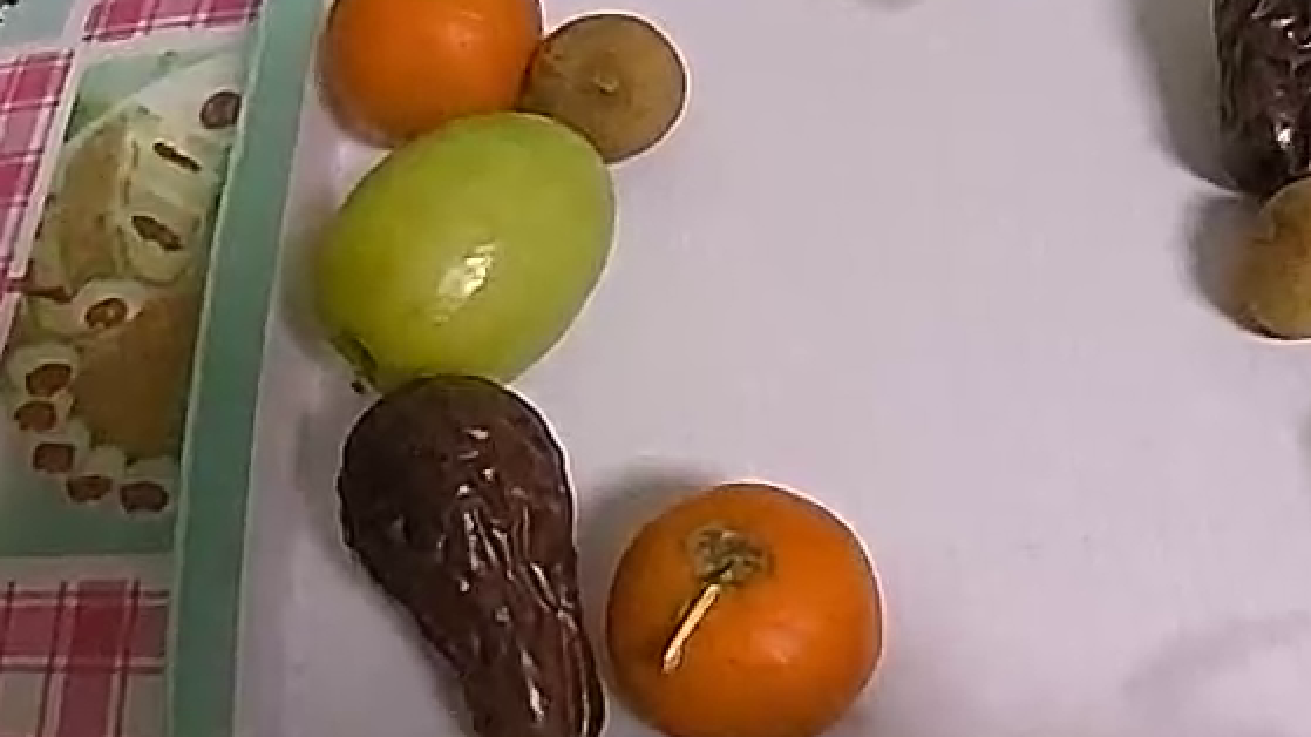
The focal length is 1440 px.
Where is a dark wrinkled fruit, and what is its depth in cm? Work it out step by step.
Position in the image: (456, 512)
Edges: (405, 610), (573, 526)
Size in pixels = √((573 - 405)² + (610 - 526)²) = 188 px
Real size ≈ 2.5 cm
Distance = focal length · real size / size in pixels = 1440 · 2.5 / 188 = 19.1 cm
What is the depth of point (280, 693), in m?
0.195
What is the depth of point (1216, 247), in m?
0.235
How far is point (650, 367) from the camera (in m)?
0.224
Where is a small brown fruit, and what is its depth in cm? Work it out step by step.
Position in the image: (599, 76)
Edges: (545, 42), (676, 119)
Size in pixels = √((676 - 545)² + (119 - 42)²) = 152 px
Real size ≈ 2.6 cm
Distance = focal length · real size / size in pixels = 1440 · 2.6 / 152 = 24.6 cm
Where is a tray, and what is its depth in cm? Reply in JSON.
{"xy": [925, 235], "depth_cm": 23.7}
